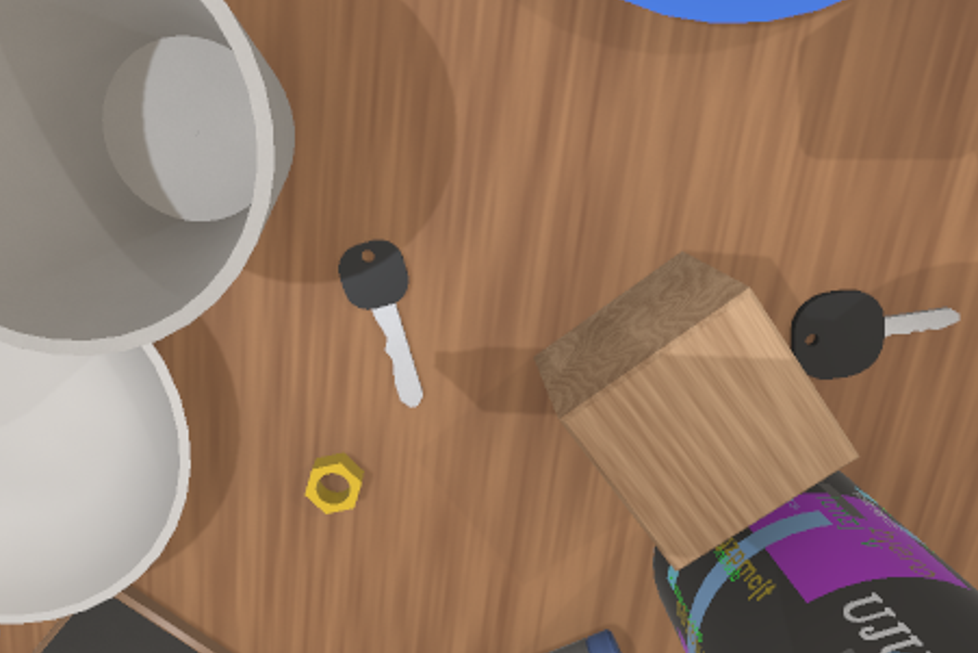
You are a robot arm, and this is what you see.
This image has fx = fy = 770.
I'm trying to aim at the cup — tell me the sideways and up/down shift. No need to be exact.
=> The end effector points straight at the cup after shifting 10 cm left and 6 cm up.
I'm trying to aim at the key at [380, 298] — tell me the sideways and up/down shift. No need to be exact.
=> The end effector points straight at the key at [380, 298] after shifting 2 cm left and 1 cm up.
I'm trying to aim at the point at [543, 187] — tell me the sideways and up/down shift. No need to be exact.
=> The end effector points straight at the point at [543, 187] after shifting 3 cm right and 4 cm up.
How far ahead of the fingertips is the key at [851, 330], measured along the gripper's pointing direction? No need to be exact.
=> Along the tool axis, the key at [851, 330] sits beyond the tool tip by 15 cm.
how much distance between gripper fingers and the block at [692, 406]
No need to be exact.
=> The block at [692, 406] sits 11 cm from the gripper's fingertips.
